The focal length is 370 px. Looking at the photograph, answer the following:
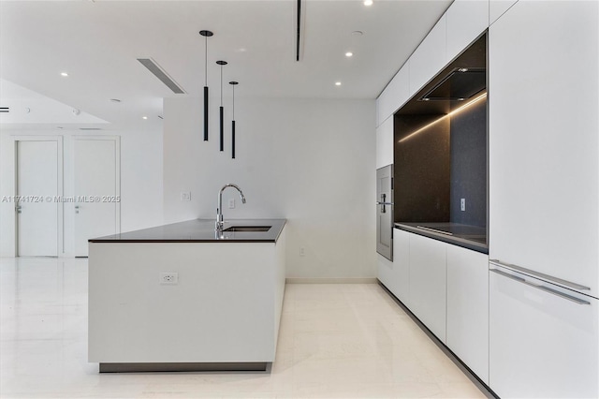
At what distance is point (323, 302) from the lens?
4.02 meters

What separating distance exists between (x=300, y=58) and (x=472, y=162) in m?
1.82

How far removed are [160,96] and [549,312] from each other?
4702 mm

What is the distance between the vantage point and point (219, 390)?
2125mm

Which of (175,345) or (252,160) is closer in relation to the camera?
(175,345)

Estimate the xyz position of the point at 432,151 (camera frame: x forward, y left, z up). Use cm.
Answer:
(392, -141, 51)

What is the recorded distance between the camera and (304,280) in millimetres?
4918

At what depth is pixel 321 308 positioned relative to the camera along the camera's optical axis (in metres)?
3.77

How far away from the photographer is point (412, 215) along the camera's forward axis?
3.99m

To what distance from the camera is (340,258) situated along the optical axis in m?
4.94

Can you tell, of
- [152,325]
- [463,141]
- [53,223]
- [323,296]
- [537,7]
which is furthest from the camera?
[53,223]

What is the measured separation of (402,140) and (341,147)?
1.08 meters

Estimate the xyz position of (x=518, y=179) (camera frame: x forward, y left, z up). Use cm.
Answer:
(174, -102, 9)

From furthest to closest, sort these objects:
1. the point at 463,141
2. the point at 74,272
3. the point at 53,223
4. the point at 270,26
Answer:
1. the point at 53,223
2. the point at 74,272
3. the point at 463,141
4. the point at 270,26

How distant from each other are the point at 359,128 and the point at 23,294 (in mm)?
4546

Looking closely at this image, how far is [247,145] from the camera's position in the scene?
16.1 ft

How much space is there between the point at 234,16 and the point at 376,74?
1804 millimetres

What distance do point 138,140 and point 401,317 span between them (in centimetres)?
573

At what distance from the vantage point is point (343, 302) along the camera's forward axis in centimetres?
397

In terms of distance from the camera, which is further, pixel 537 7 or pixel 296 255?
pixel 296 255

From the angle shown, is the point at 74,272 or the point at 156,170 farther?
the point at 156,170

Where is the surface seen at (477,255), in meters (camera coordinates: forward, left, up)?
(2.12, -1.02, -0.32)

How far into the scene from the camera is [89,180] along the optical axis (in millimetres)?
6922
